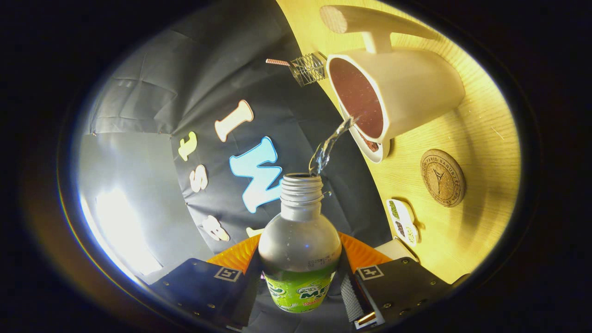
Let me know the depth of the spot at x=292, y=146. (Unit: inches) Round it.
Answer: roughly 27 in
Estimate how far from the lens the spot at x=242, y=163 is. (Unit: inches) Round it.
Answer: roughly 30 in
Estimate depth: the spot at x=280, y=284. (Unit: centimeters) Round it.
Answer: roughly 9 cm
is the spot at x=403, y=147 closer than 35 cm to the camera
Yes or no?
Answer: yes
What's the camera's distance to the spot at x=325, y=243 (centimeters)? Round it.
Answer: roughly 9 cm
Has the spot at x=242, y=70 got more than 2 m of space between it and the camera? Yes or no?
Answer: no
